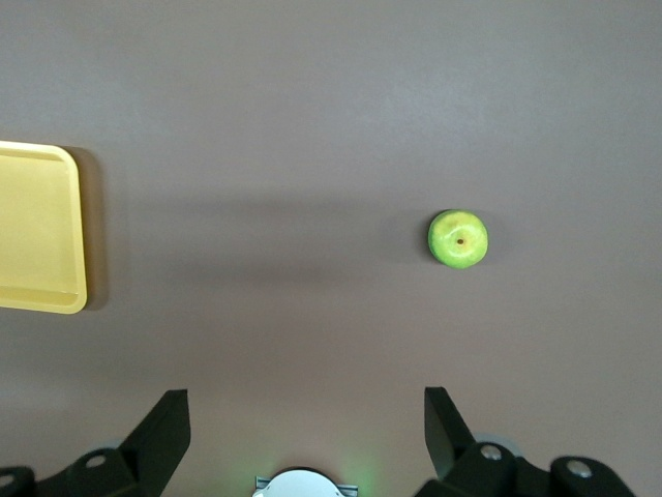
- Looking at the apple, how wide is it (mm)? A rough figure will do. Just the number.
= 77
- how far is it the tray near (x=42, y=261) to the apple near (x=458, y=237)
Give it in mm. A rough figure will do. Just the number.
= 655
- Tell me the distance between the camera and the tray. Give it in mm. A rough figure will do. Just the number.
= 651
